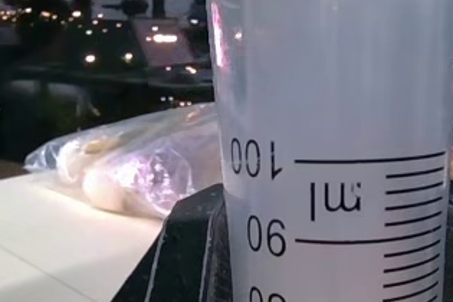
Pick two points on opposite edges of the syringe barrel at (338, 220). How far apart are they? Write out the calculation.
Physical size ≈ 2.9 cm
Edge pixels: (229, 219), (444, 222)
Size in pixels = √((444 - 229)² + (222 - 219)²) = 215 px
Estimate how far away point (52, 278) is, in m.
0.46
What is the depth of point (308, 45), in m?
0.07
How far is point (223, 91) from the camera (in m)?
0.08
